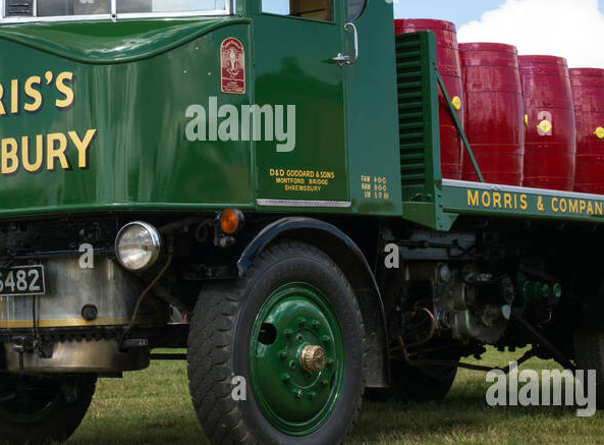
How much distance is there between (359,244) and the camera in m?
8.06

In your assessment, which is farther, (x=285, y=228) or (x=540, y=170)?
(x=540, y=170)

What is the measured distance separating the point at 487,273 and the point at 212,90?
135 inches

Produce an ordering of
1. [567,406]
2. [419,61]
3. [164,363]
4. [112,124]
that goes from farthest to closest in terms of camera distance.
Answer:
[164,363], [567,406], [419,61], [112,124]

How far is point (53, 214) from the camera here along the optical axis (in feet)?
21.7

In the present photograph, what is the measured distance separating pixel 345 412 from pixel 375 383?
386 mm

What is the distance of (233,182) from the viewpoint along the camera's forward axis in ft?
22.0

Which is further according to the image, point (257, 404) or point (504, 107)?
point (504, 107)

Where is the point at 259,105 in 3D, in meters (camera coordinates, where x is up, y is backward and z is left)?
(0.65, -6.84, 0.24)

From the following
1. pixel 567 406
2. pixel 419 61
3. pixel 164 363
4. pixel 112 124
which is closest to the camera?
pixel 112 124

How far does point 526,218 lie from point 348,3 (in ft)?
7.77

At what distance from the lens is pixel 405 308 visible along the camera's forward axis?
869 cm

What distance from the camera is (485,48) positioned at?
29.1 feet

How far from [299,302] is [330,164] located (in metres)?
0.84

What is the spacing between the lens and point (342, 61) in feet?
24.1

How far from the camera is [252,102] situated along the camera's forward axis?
6.80 m

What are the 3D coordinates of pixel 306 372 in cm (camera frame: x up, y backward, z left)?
(-84, -702, -2)

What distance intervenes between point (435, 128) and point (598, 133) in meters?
2.50

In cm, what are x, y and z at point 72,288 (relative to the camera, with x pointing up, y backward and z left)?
(-36, -671, 125)

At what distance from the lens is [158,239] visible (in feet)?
20.8

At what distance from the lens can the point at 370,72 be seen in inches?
301

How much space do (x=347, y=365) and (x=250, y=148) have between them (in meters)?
1.44
